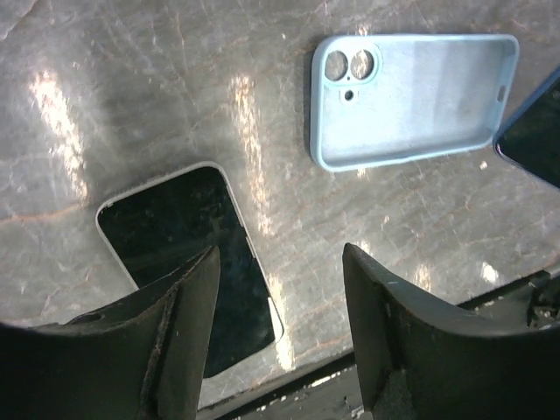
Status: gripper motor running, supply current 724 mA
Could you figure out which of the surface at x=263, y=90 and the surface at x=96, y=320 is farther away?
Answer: the surface at x=263, y=90
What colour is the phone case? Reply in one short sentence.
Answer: The phone case is light blue.
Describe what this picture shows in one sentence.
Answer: Two dark gripper fingers reach over a shiny grey, marbled surface holding a pale blue phone case, a flat black device with a light edge, and part of another dark object at the right.
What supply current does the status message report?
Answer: 724 mA
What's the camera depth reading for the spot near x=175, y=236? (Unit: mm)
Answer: ~190 millimeters
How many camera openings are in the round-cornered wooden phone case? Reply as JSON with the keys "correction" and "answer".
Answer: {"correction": "The phone case isn't wooden; it looks like smooth plastic or silicone.", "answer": "It has two large round camera openings and a smaller hole."}
